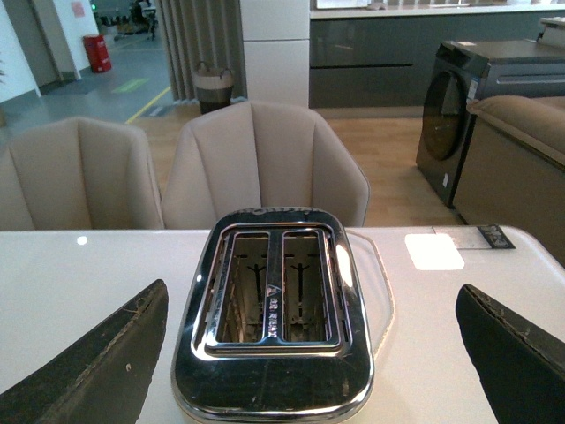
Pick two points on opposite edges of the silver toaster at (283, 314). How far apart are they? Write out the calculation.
True span ≈ 15.2 cm
Edges: (184, 314), (365, 314)
Span in pixels = 365 - 184 = 181 px
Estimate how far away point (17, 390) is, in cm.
6.1
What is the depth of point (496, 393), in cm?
8.4
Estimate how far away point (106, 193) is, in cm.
84.2
